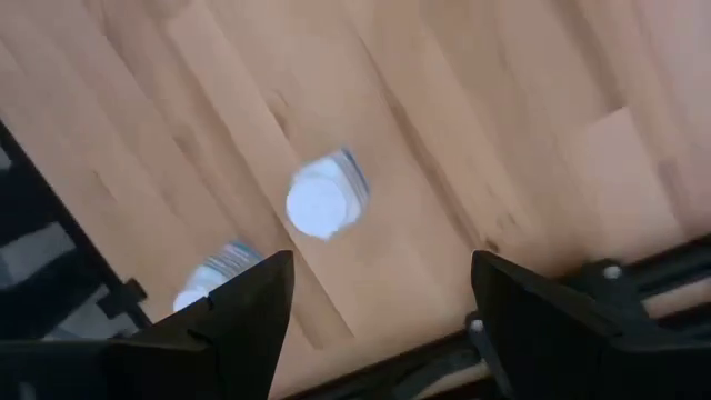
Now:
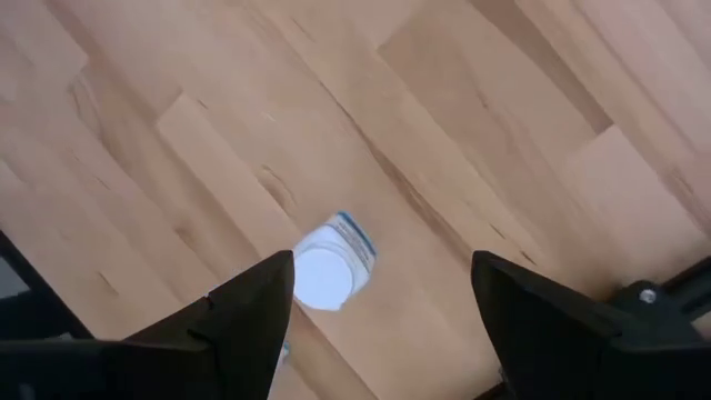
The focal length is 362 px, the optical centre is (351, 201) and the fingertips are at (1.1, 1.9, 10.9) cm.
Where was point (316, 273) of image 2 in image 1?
[311, 202]
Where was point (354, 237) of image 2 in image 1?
[353, 174]
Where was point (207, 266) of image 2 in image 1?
[201, 180]
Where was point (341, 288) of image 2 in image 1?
[334, 218]
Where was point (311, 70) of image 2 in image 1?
out of view
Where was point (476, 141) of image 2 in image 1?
[489, 101]
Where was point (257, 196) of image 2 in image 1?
[262, 120]
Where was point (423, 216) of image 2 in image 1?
[423, 165]
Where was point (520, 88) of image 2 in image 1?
[545, 53]
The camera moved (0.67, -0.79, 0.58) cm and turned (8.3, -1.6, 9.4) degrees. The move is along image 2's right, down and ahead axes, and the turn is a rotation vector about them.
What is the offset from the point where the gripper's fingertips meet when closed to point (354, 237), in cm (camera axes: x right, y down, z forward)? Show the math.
Same point in image 1: (353, 174)
Lens distortion: small
Corrected for the turn = (353, 174) rotated by (-8.3, 1.6, -9.4) degrees = (363, 226)
Parallax in y = 226 - 237 = -11 px
Pixels from centre = 226 - 201 = 25 px
Depth = (focal length × move down - pixels from centre × move ahead) / parallax = (362 × (-0.79) - 25 × 0.58) / (-11) = (-285.98 - 14.5) / (-11) = -300.48 / (-11) = 27.3 cm
Right of the camera = (x - centre x) × depth / focal length = (354 - 351) × 27.3 / 362 = 0.2 cm
Down from the camera = (y - centre y) × depth / focal length = (237 - 201) × 27.3 / 362 = 2.7 cm
From the fingertips = (right, down, depth) - fingertips = (0.2, 2.7, 27.3) - (1.1, 1.9, 10.9) = (-0.9, 0.8, 16.4) cm
Between the fingers? no
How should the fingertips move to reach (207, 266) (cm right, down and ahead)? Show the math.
Same point in image 1: (201, 180)
Lens distortion: small
Corrected for the turn = (201, 180) rotated by (-8.3, 1.6, -9.4) degrees = (215, 256)
Parallax in y = 256 - 266 = -10 px
Pixels from centre = 256 - 201 = 55 px
Depth = (focal length × move down - pixels from centre × move ahead) / parallax = (362 × (-0.79) - 55 × 0.58) / (-10) = (-285.98 - 31.9) / (-10) = -317.88 / (-10) = 31.8 cm
Right of the camera ≈ -12.8 cm
Down from the camera ≈ 5.7 cm
From the fingertips = (right, down, depth) - fingertips = (-12.8, 5.7, 31.8) - (1.1, 1.9, 10.9) = (-13.9, 3.8, 20.9) cm
Between the fingers? no
